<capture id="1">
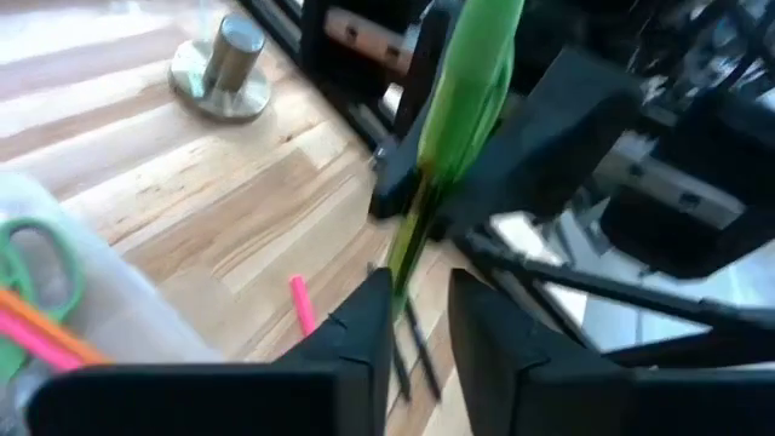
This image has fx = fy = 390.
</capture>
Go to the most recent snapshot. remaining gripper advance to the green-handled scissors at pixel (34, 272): 13.2 cm
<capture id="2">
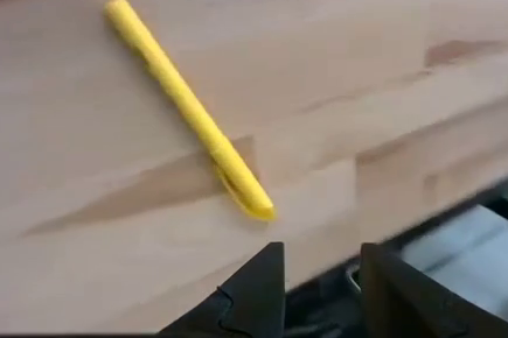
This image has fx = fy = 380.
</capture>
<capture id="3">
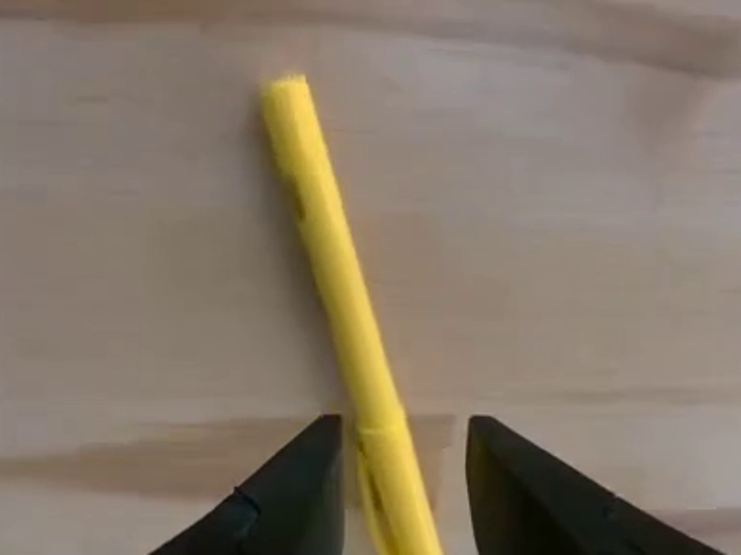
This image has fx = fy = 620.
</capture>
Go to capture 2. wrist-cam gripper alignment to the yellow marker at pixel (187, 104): 6.0 cm to the left, 3.6 cm up
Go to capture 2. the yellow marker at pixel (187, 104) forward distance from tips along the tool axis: 8.7 cm
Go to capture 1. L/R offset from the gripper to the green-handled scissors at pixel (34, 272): 24.6 cm to the left
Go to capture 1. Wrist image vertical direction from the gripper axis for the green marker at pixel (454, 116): up
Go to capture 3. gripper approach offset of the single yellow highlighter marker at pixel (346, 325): 3.6 cm
